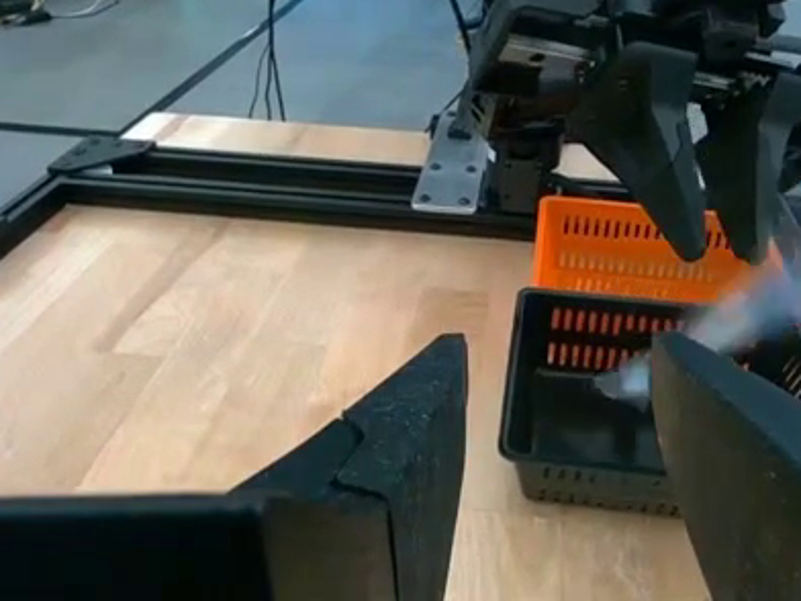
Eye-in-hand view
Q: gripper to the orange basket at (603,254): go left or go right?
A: right
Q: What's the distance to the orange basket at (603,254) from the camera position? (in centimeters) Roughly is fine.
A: 46
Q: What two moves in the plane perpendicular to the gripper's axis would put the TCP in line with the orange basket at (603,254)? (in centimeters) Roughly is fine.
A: 7 to the right / 11 down
